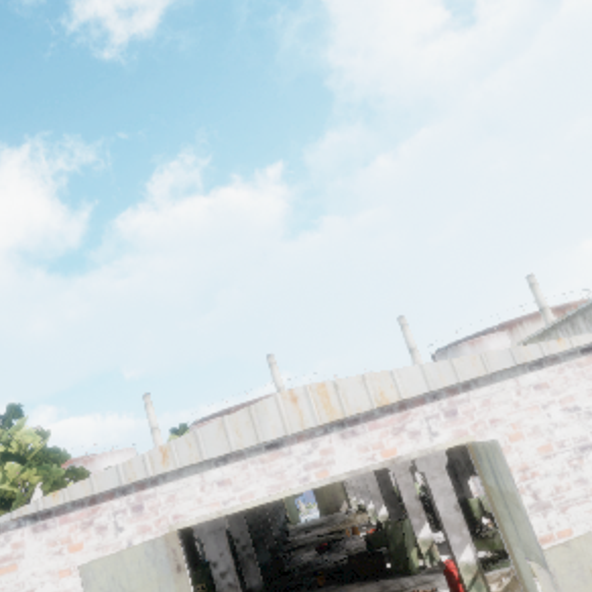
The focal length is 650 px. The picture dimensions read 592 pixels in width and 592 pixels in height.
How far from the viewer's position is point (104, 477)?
11.6m

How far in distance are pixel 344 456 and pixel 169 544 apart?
3503 millimetres

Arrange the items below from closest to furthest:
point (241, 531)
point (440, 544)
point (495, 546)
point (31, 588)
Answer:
point (31, 588) → point (495, 546) → point (241, 531) → point (440, 544)

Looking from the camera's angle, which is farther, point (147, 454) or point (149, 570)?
point (147, 454)

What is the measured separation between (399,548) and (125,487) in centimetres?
1328

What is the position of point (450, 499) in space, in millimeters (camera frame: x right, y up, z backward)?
(3813, -5252, -17013)

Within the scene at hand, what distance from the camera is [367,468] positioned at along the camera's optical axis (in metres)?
11.9

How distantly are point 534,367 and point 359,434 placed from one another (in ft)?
11.2

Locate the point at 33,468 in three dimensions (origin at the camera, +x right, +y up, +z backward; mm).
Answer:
(-10183, -6742, -23909)

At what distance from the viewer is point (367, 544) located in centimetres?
2980

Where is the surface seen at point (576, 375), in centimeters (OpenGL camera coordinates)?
(496, -149, -1237)

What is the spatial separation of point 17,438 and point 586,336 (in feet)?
68.5

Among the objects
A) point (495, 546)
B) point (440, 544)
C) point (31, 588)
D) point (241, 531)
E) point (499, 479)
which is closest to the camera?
point (499, 479)

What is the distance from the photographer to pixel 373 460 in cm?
1197

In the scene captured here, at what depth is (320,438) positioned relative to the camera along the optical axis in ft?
39.6

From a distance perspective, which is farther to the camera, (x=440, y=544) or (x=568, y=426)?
(x=440, y=544)

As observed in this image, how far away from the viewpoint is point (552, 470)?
39.1 ft

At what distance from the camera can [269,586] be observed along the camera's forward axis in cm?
2596

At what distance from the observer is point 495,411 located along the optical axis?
12.2 metres

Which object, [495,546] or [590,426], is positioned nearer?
[590,426]

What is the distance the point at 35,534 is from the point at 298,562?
23.6m

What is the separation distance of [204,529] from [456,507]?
649cm

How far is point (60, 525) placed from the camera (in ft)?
38.2
